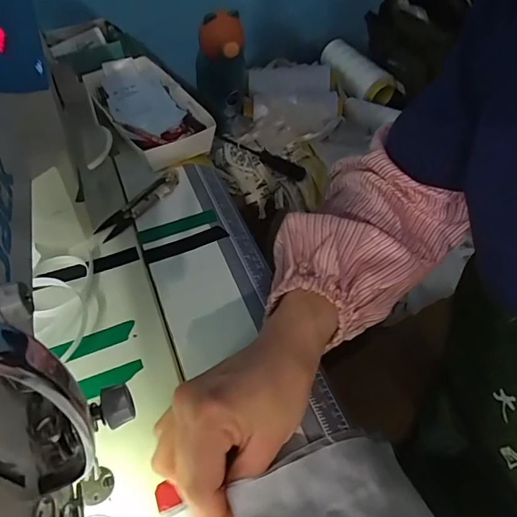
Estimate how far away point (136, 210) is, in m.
0.447
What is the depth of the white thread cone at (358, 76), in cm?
86.9
